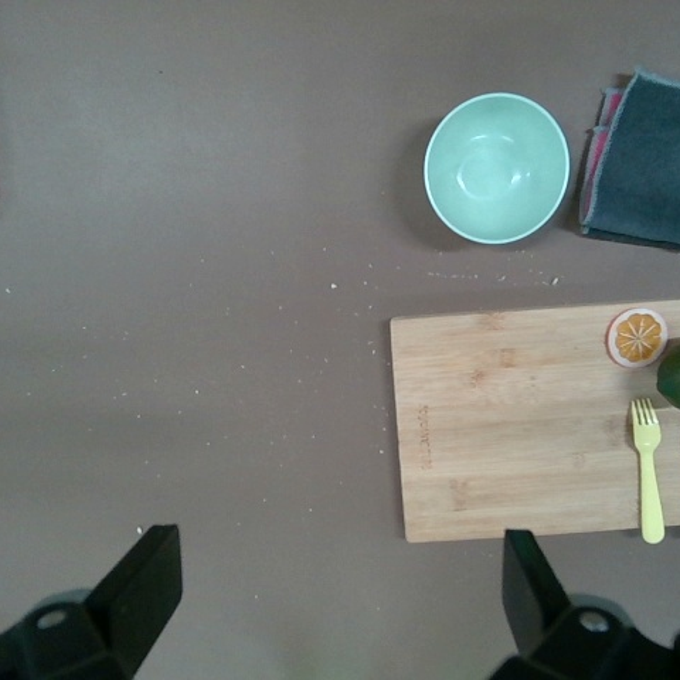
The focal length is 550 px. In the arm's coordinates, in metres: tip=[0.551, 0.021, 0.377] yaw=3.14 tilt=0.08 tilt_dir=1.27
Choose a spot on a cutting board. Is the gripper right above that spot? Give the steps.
Cutting board: pixel (513, 400)
Spot straight below the gripper: (377, 327)
Gap right in the picture ~ 0.132 m
Gap up in the picture ~ -0.072 m
Picture right, in the arm's axes = (cos(yaw), sin(yaw)) = (cos(3.14), sin(3.14)) = (-1.000, 0.002)
Picture up, in the arm's axes = (-sin(yaw), cos(yaw)) = (-0.002, -1.000)
Move = gap right * picture right + gap up * picture up = 0.132 * (-1.000, 0.002) + (-0.072) * (-0.002, -1.000) = (-0.132, 0.072) m
Goal = tip + move = (0.551, 0.021) + (-0.132, 0.072) = (0.419, 0.093) m
Length of the move = sqrt((-0.132)**2 + 0.072**2) = 0.150 m
Lined up (within 0.02 m)? 0.150 >= 0.02, so no
